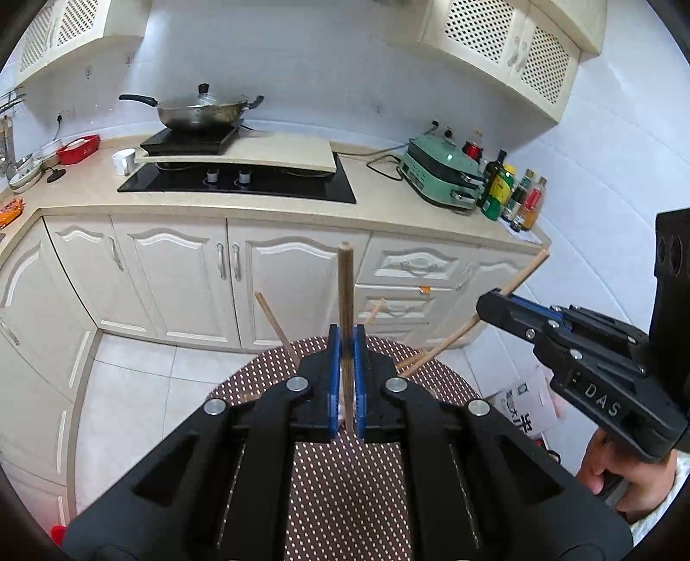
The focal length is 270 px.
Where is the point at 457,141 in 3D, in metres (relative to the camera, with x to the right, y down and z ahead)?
(0.551, -0.622, 1.133)

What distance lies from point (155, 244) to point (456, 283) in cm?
105.5

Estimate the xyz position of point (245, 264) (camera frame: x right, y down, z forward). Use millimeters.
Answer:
(-302, -9, 753)

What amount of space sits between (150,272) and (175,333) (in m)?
0.37

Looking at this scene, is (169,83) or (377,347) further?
(169,83)

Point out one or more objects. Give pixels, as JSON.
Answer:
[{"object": "wooden chopstick", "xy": [345, 298]}]

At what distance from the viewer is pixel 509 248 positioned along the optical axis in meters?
0.88

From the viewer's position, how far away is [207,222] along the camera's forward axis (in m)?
0.63

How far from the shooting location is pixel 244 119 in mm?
943

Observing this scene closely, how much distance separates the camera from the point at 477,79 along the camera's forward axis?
91.0cm

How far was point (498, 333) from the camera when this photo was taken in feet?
3.85

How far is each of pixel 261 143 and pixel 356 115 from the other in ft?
1.53

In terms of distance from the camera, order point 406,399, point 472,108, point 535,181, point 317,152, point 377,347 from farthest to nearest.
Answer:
point 472,108
point 535,181
point 317,152
point 377,347
point 406,399

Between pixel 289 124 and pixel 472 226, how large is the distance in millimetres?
837

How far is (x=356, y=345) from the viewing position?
102mm

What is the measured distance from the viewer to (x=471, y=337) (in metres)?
1.33

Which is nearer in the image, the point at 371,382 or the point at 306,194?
the point at 371,382

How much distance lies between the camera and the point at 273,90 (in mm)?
887
